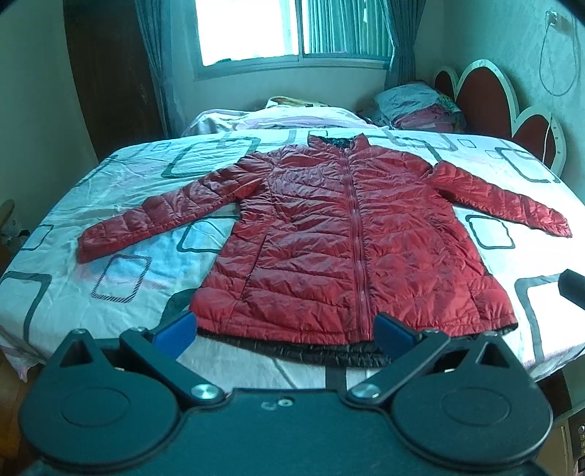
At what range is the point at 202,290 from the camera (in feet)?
1.173

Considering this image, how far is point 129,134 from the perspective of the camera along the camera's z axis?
6.311 feet

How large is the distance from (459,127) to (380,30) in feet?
3.499

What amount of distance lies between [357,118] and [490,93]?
95.1 cm

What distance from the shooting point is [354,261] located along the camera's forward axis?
38.4 cm

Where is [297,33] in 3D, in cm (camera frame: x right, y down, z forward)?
(6.7, -166.8, 161.9)

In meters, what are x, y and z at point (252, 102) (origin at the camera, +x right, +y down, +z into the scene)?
(-0.285, -1.139, 1.891)

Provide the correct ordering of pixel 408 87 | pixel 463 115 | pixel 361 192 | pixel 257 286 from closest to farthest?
pixel 257 286 < pixel 361 192 < pixel 463 115 < pixel 408 87

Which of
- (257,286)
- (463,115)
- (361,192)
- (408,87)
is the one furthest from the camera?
(408,87)

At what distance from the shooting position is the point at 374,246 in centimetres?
40.2

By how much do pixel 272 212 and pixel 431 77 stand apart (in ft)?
6.967

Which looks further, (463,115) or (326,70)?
(326,70)

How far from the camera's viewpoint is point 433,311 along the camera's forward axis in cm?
30.5

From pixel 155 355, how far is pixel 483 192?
702mm

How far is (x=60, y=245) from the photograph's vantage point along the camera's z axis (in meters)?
0.464

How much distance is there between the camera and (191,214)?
50.8 cm

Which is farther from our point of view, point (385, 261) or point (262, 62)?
point (262, 62)

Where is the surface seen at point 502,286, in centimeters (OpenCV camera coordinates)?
(33.5, 6.1, 32.2)

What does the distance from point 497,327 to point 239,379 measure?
0.344 meters

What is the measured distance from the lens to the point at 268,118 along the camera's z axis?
0.998 metres

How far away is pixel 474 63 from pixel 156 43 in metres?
2.173

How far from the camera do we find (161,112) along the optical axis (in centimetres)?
177.5

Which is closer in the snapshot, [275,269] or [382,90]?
[275,269]
